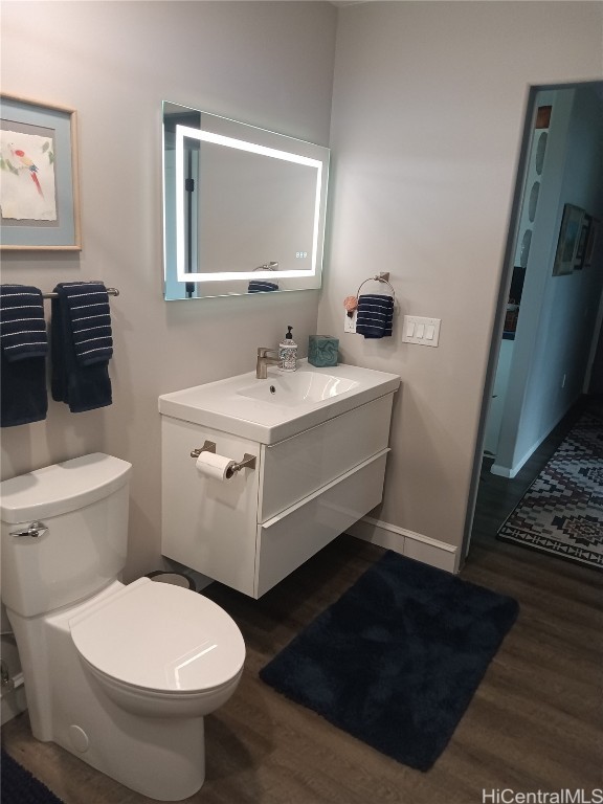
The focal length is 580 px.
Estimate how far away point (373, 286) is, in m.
2.615
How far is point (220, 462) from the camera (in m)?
1.861
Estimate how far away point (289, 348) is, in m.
2.514
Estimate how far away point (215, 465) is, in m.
1.855
